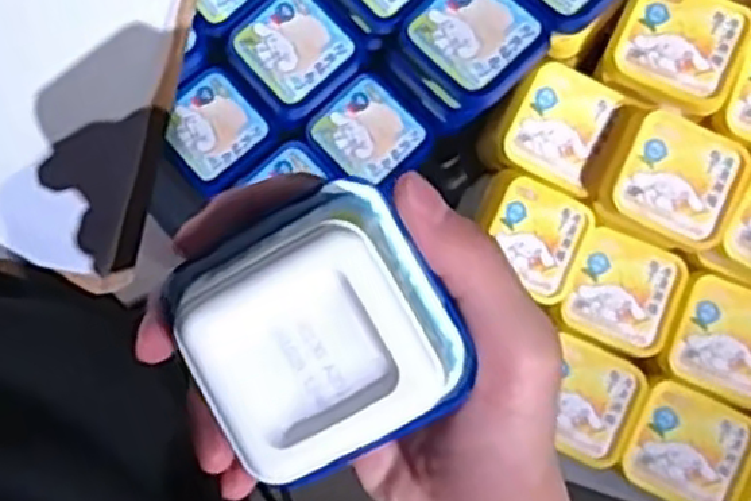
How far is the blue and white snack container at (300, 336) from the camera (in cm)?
26.6
